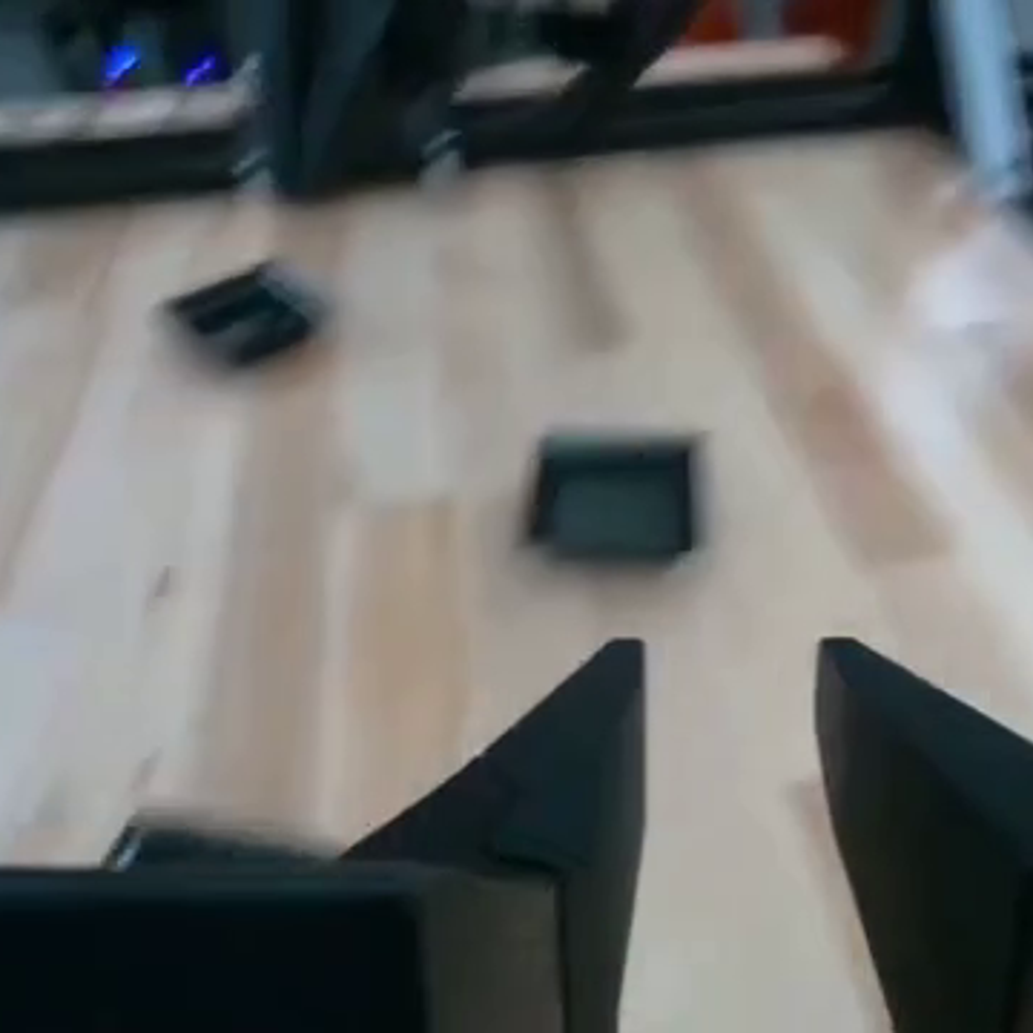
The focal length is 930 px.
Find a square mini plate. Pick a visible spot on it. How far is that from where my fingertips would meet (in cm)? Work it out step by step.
Where the fingertips would meet: pixel (737, 688), depth ≈ 11.0 cm
Square mini plate: pixel (618, 483), depth ≈ 35.1 cm
Ahead = object depth - fingertip depth = 35.1 - 11.0 = 24.1 cm
Right of the fingertips ≈ -2.3 cm
Down from the fingertips ≈ -3.5 cm
Distance = √(ahead² + right² + down²) = √(24.1² + (-2.3)² + (-3.5)²) = 24.5 cm
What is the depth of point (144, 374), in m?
0.418
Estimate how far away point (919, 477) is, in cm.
36.0
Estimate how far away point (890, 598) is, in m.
0.316
